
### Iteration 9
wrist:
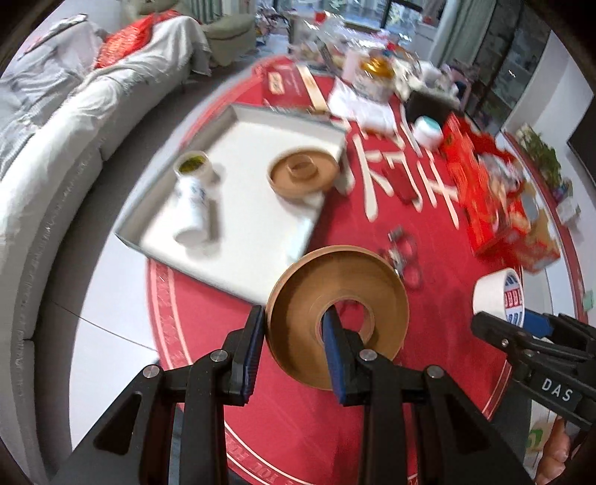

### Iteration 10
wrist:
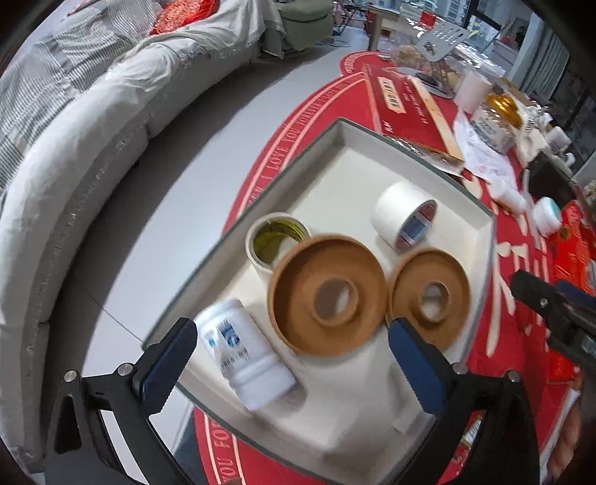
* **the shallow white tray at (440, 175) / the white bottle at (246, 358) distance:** 24 cm.
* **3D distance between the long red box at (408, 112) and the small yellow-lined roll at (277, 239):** 26 cm.
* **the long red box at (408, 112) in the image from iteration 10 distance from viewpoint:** 25 cm.
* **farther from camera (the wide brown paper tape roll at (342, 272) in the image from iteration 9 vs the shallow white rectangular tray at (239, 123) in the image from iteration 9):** The shallow white rectangular tray.
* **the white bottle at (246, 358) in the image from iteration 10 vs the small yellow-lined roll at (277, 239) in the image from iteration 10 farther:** The small yellow-lined roll.
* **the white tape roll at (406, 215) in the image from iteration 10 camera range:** 15 cm.
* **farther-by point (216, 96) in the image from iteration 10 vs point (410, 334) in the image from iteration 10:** 88 cm.
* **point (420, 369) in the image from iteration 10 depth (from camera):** 7 cm.
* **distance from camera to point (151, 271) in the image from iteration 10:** 63 cm.
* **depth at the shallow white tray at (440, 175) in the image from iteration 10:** 19 cm.
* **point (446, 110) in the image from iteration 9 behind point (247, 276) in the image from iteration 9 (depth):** 12 cm.
